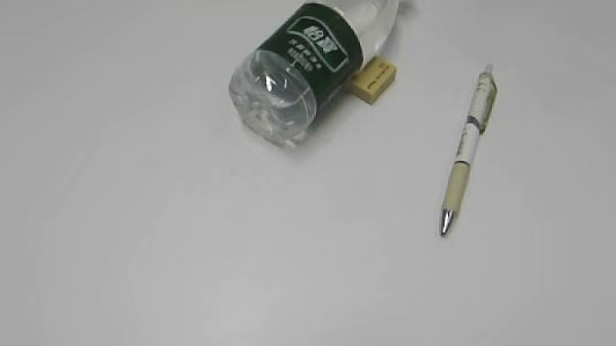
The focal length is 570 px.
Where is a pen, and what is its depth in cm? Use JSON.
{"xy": [481, 107], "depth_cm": 40.2}
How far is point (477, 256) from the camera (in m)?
0.360
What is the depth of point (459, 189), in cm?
37.2
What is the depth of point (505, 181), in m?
0.385
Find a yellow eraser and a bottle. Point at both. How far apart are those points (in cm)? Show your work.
Yellow eraser: pixel (375, 78), depth: about 41.0 cm
Bottle: pixel (331, 37), depth: about 37.1 cm
Offset in the image plane: about 3.5 cm
Depth offset = 41.0 - 37.1 = 3.9 cm
Distance = sqrt(offset in the image plane^2 + depth offset^2) = sqrt(3.5^2 + 3.9^2) = 5.2 cm
